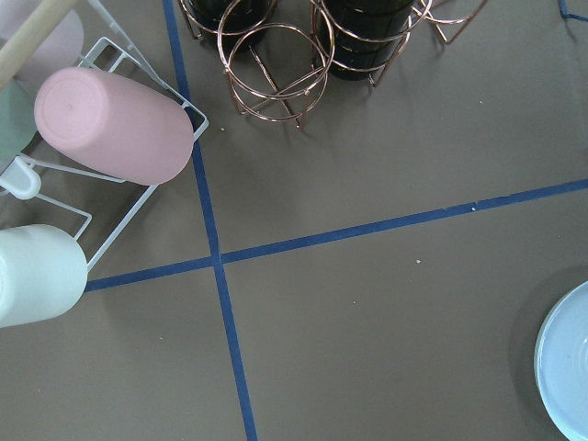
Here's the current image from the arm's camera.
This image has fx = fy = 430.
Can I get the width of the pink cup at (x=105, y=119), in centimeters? I'd put it at 6.5 cm.
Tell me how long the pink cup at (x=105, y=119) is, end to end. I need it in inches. I'd say 4.5 in.
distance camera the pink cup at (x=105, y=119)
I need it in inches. 10.4 in, roughly.
